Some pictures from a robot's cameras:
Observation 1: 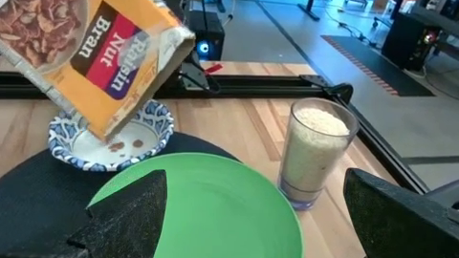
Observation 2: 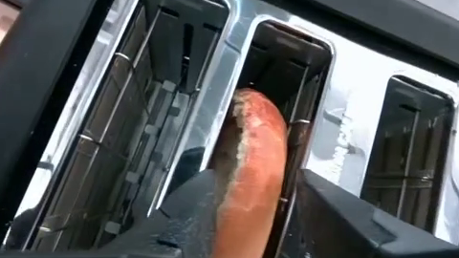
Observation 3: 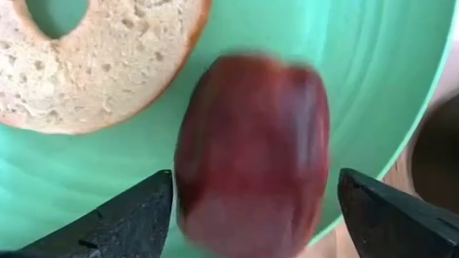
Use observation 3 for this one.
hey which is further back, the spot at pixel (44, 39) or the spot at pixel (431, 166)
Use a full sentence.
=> Looking at the spot at pixel (44, 39) and the spot at pixel (431, 166), the one further back is the spot at pixel (431, 166).
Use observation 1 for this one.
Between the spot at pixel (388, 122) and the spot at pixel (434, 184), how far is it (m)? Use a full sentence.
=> The Euclidean distance from the spot at pixel (434, 184) to the spot at pixel (388, 122) measures 0.66 meters.
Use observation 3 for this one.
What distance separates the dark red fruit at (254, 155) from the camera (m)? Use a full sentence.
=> The range from the camera to the dark red fruit at (254, 155) is 0.10 meters.
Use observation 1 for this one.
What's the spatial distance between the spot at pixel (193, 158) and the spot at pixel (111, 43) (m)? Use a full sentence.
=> A straight line from the spot at pixel (193, 158) to the spot at pixel (111, 43) would be 0.19 meters long.
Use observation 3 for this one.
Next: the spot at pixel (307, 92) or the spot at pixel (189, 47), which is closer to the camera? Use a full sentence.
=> For the spot at pixel (307, 92) versus the spot at pixel (189, 47), closer to the camera is the spot at pixel (307, 92).
